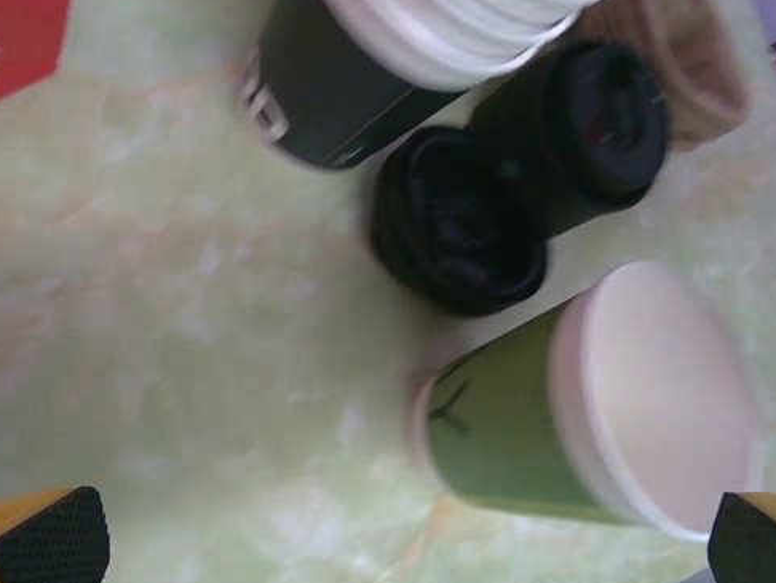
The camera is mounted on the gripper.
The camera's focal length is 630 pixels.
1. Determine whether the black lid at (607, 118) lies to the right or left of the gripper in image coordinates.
right
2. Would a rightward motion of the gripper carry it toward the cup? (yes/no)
yes
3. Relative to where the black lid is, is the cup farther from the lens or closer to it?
closer
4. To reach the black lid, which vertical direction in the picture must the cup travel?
up
